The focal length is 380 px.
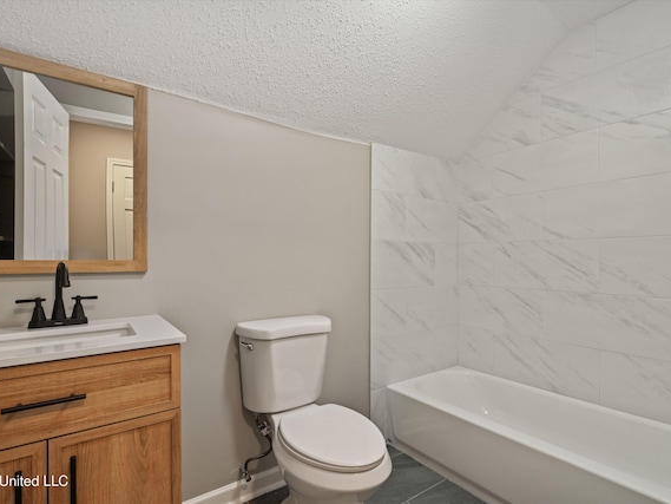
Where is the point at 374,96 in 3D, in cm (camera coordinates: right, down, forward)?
(21, -84, 203)

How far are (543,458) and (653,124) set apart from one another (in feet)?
5.29

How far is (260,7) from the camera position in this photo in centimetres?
149

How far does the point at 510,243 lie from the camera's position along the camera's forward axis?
2.39 meters

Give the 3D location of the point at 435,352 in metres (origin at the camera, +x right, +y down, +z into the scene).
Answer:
(0.69, 0.69, 2.57)

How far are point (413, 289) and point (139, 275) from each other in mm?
1594

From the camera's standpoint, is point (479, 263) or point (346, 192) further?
point (479, 263)

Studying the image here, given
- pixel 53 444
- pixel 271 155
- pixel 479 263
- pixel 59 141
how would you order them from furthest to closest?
pixel 479 263 → pixel 271 155 → pixel 59 141 → pixel 53 444

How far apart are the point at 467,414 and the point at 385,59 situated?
1.81 meters

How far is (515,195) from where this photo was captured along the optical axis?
7.71ft

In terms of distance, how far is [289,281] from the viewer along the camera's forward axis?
1987 millimetres

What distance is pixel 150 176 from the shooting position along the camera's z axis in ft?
5.29

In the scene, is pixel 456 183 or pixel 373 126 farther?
pixel 456 183

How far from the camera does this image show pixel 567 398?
204cm

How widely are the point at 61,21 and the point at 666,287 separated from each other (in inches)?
106

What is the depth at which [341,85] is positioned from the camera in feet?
6.26

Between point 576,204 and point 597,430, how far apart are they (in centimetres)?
117

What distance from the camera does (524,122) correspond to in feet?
7.58

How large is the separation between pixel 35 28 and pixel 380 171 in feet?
5.47

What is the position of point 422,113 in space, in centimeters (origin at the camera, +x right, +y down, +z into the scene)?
(52, -83, 226)

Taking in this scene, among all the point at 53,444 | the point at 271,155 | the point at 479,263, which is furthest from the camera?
the point at 479,263

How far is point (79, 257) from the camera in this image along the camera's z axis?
1.49 m
